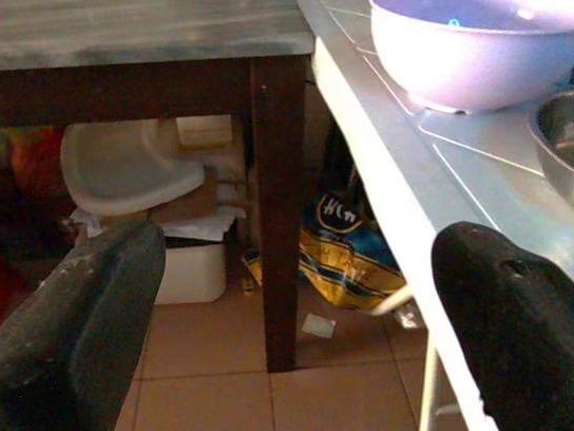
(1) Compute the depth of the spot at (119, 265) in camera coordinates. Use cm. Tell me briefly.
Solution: The depth is 7.3 cm.
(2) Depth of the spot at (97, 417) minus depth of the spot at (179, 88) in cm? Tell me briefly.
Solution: Looks like -39.1 cm.
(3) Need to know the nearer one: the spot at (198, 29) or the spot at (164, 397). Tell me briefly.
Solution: The spot at (198, 29), it seems.
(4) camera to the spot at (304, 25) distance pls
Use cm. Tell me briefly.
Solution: Roughly 44.7 cm from the viewpoint.
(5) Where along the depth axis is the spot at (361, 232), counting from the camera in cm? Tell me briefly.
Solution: 88.0 cm, roughly.
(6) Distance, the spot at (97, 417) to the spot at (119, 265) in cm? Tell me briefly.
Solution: Just about 2.4 cm.
